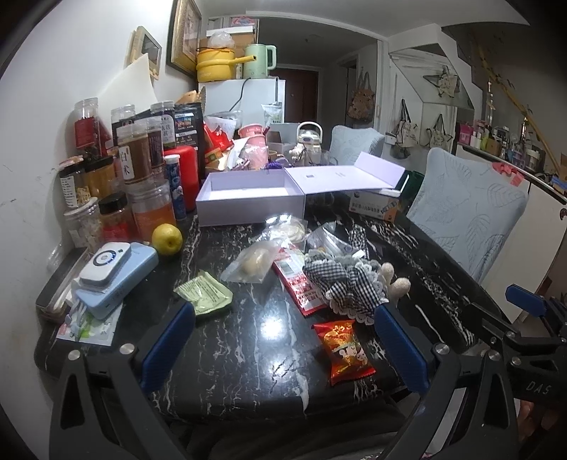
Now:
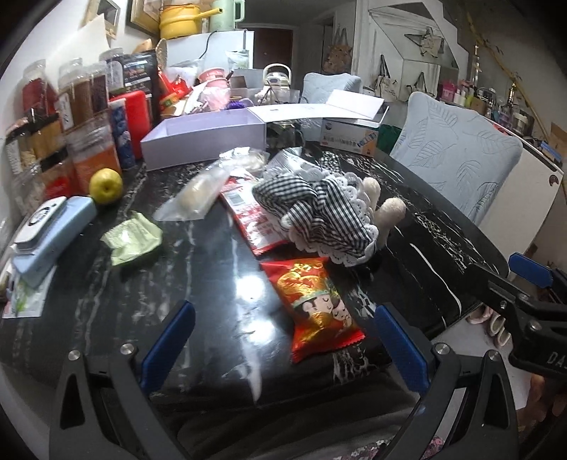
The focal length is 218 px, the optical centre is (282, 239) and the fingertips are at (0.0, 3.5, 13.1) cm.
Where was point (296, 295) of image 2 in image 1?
[335, 345]
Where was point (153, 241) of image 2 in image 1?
[224, 299]
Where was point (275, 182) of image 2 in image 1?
[322, 267]
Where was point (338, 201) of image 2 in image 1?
[364, 283]
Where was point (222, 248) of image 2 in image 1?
[278, 308]
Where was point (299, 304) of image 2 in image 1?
[336, 350]
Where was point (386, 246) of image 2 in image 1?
[396, 308]
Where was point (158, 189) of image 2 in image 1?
[216, 248]
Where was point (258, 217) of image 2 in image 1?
[305, 286]
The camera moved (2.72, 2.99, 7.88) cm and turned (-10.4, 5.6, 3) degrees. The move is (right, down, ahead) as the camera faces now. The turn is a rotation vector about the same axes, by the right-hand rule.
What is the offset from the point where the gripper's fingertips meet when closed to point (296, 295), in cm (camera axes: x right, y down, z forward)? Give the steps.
Same point in image 1: (335, 345)
Lens distortion: too large to triangulate
Depth by eye ≈ 12.2 cm
Right of the camera = (x - centre x) × depth / focal length = (296 - 282) × 12.2 / 218 = 0.8 cm
Down from the camera = (y - centre y) × depth / focal length = (295 - 239) × 12.2 / 218 = 3.1 cm
From the fingertips = (right, down, depth) - fingertips = (0.8, 3.1, 12.2) - (0.0, 3.5, 13.1) = (0.8, -0.4, -0.9) cm
Between the fingers? yes
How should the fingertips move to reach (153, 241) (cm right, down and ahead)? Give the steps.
Same point in image 1: (224, 299)
Lens distortion: too large to triangulate
Depth by eye ≈ 17.8 cm
Right of the camera ≈ -12.0 cm
Down from the camera ≈ 0.2 cm
From the fingertips = (right, down, depth) - fingertips = (-12.0, 0.2, 17.8) - (0.0, 3.5, 13.1) = (-12.0, -3.3, 4.7) cm
Between the fingers? no
